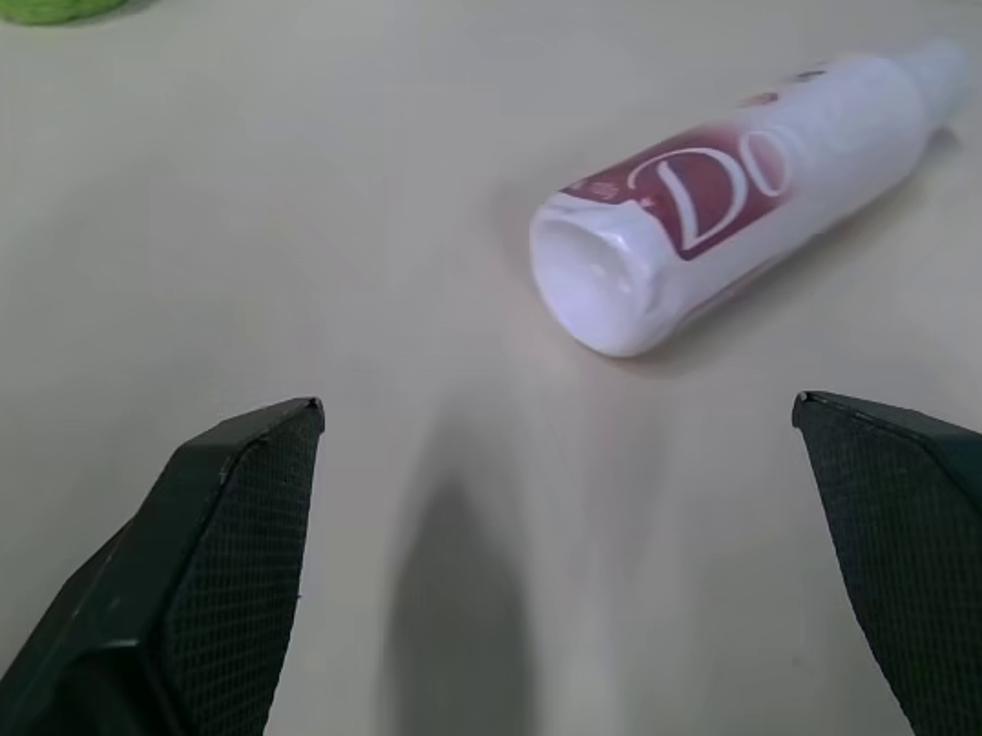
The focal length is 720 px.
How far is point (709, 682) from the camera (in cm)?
10.8
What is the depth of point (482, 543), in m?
0.121
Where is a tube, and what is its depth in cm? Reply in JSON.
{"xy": [756, 189], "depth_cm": 14.2}
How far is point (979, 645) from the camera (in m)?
0.065
